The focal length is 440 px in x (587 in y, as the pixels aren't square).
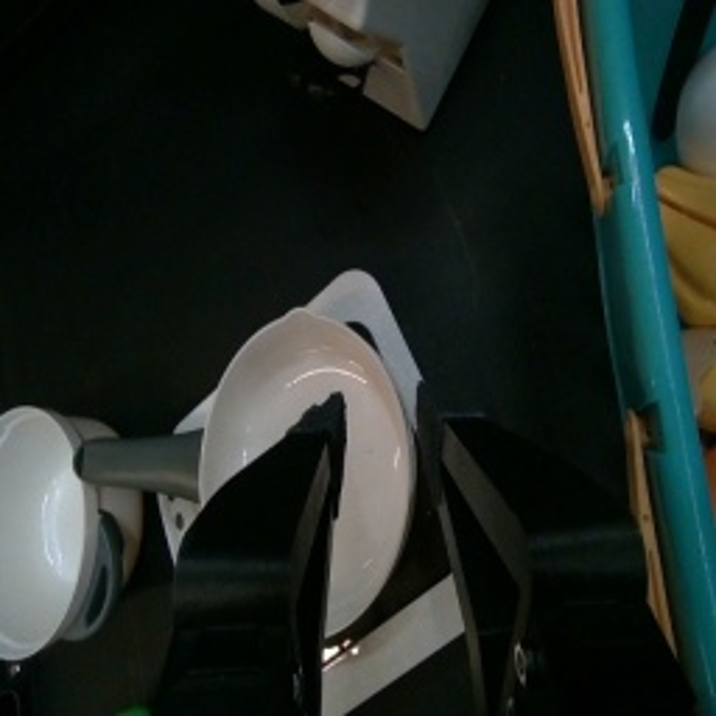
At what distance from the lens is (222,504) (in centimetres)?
8.5

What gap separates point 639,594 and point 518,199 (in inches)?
8.88

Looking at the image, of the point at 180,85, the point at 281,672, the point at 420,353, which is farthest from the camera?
the point at 180,85

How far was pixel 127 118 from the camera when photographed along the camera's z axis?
38.3 centimetres

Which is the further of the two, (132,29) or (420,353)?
(132,29)

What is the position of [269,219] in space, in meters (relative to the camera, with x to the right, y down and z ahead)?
(-0.063, -0.076, 0.318)

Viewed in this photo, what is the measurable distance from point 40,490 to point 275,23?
30.7cm

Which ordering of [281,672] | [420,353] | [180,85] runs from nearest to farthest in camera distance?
[281,672]
[420,353]
[180,85]

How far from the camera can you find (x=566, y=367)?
24.3 centimetres

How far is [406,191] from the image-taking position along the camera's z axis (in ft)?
0.944

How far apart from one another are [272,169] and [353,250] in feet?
0.279

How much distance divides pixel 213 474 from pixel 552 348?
197 millimetres

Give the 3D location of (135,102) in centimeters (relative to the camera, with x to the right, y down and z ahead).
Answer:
(-19.5, -16.9, 38.2)

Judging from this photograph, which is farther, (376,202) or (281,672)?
(376,202)

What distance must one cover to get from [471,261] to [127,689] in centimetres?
32.2

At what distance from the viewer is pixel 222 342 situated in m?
0.315

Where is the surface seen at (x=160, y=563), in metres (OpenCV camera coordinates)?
(-0.141, 0.110, 0.313)

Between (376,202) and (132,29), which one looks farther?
(132,29)

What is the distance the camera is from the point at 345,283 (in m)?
0.278

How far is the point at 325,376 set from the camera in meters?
0.249

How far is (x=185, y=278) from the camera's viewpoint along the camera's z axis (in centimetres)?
33.5

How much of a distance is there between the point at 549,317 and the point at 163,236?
28.8cm

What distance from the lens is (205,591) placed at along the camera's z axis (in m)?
0.070
